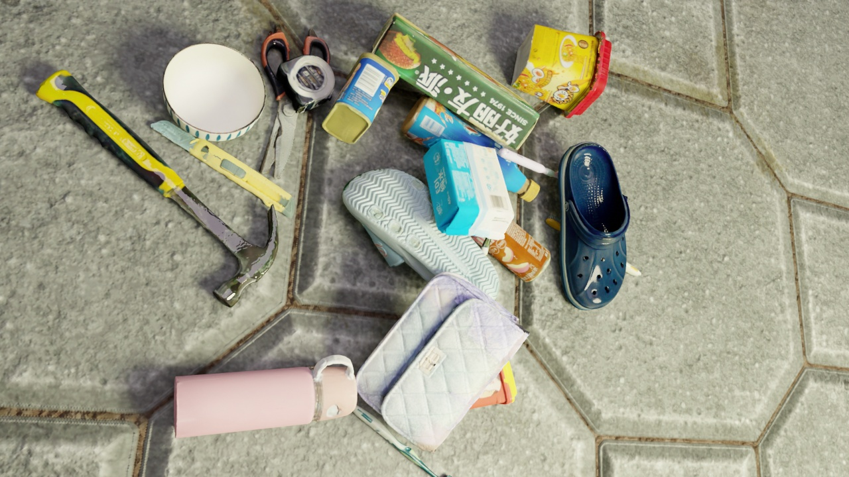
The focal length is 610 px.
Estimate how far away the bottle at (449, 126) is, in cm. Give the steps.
Edges: (409, 111), (538, 192)
Real span across the line of sight ≈ 21.9 cm
Apparent span = √((538 − 409)² + (192 − 111)²) = 152 px
Distance from the camera = focal length × real span / apparent span = 610 × 21.9 / 152 = 87.9 cm
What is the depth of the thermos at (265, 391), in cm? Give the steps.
Edges: (173, 409), (356, 384)
Real span across the line of sight ≈ 20.8 cm
Apparent span = √((356 − 173)² + (409 − 384)²) = 185 px
Distance from the camera = focal length × real span / apparent span = 610 × 20.8 / 185 = 68.6 cm
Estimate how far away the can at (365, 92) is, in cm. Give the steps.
Edges: (383, 60), (336, 138)
Real span across the line of sight ≈ 12.0 cm
Apparent span = √((383 − 336)² + (138 − 60)²) = 91 px
Distance from the camera = focal length × real span / apparent span = 610 × 12.0 / 91 = 80.4 cm
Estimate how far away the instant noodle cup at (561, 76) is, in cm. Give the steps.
Edges: (513, 73), (608, 72)
Real span across the line of sight ≈ 15.0 cm
Apparent span = √((608 − 513)² + (73 − 72)²) = 95 px
Distance from the camera = focal length × real span / apparent span = 610 × 15.0 / 95 = 96.3 cm
